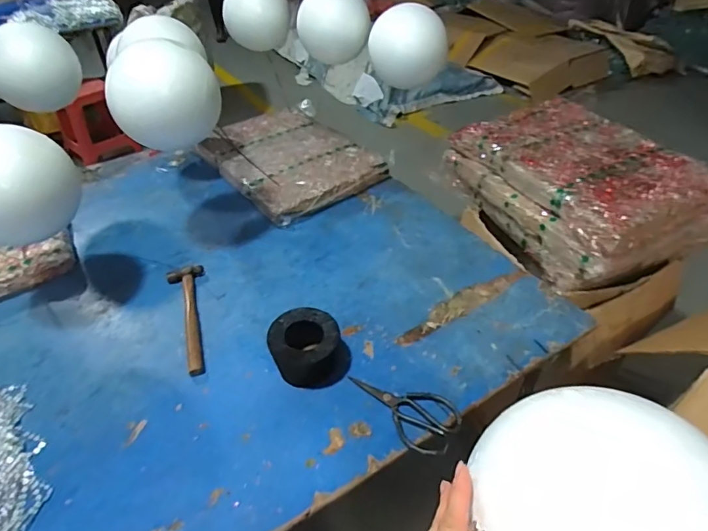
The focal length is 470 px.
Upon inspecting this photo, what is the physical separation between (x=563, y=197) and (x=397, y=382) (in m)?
0.527

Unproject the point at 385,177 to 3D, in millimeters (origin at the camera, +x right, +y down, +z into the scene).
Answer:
(87, -245, 1307)

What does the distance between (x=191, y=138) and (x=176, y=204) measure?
1.346 ft

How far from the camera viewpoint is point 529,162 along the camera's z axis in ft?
3.549

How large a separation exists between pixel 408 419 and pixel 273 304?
362mm

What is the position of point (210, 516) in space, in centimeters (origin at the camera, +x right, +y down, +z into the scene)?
(-19.4, 33.8, 64.8)

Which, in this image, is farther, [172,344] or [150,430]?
[172,344]

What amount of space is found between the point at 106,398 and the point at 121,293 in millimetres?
264

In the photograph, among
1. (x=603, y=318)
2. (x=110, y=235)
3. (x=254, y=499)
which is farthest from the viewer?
(x=110, y=235)

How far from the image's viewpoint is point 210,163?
1407mm

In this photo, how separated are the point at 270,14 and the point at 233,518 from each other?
4.584 ft

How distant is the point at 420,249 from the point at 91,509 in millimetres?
755

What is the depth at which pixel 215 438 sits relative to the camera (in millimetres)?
731

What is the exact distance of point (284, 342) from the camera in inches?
30.58

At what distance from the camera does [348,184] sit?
121.6 centimetres

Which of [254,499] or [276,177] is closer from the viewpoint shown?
[254,499]

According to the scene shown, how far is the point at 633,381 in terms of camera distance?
55.44 inches

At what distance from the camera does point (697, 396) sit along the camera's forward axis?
76.9cm

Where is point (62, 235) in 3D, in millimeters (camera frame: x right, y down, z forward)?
(-679, -69, 1084)

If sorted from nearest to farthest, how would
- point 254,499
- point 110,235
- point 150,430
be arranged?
point 254,499 < point 150,430 < point 110,235

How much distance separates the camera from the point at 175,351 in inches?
33.55

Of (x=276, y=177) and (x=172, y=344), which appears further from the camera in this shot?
(x=276, y=177)

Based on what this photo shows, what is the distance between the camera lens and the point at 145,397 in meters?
0.794
